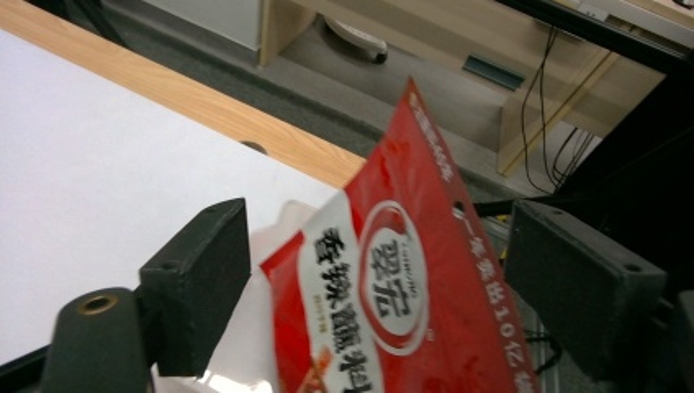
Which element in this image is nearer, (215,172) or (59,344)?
(59,344)

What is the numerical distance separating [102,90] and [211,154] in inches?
6.37

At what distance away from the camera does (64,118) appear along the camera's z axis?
0.383 m

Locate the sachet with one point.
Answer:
[400, 287]

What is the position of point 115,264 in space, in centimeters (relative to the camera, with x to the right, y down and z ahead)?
(-19.7, 5.8, 30.1)

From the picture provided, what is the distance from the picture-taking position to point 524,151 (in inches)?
55.16

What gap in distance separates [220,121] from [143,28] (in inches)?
57.23

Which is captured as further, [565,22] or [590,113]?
[590,113]

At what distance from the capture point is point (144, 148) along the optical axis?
15.14 inches

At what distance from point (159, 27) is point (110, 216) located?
1604mm

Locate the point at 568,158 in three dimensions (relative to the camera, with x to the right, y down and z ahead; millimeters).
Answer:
(954, -163, 1514)

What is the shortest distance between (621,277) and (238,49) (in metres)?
1.704

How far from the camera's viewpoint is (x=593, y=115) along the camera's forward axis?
49.16 inches

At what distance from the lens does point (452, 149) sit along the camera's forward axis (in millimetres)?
1551

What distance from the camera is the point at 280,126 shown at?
19.24 inches

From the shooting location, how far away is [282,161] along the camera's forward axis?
44.9cm

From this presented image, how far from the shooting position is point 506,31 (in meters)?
1.169

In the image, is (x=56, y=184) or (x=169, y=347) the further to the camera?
(x=56, y=184)
